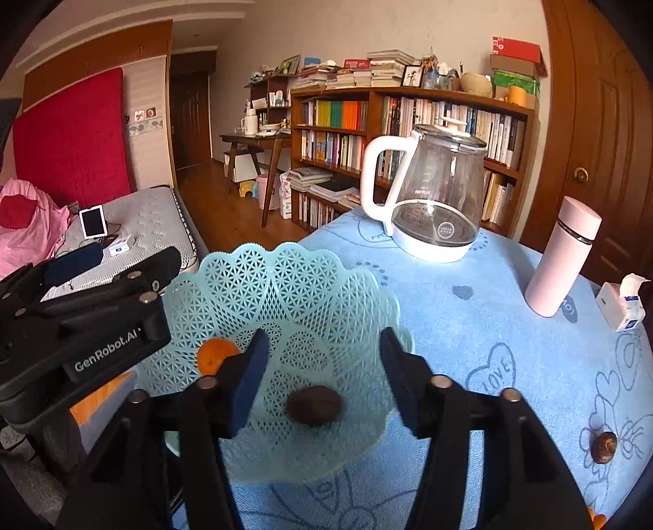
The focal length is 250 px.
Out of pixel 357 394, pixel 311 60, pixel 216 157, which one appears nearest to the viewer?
pixel 357 394

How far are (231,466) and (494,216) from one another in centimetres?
113.6

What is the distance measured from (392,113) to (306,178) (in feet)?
2.795

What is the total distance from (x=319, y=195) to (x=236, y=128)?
2.650 m

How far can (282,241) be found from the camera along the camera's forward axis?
1.877 m

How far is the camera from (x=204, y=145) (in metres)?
4.630

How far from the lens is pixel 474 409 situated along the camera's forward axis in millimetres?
60

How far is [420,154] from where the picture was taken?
296mm

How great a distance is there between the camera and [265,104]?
6.863 feet

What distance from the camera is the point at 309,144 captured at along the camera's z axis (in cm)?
173.0

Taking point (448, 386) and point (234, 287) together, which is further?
point (234, 287)

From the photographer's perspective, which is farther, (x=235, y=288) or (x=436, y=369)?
(x=235, y=288)

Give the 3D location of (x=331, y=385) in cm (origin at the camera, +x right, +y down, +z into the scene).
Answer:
(0.6, 9.7, 19.2)

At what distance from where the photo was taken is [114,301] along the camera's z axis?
2.58 inches

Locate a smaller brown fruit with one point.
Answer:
(603,447)

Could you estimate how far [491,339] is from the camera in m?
0.226

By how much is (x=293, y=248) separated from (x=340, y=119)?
1502 mm

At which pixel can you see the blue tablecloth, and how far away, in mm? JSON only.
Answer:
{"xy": [489, 326], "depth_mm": 240}

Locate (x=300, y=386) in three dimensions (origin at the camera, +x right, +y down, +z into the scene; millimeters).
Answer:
(-20, 96, 189)

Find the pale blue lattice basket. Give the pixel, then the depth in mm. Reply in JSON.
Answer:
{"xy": [309, 285], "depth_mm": 251}
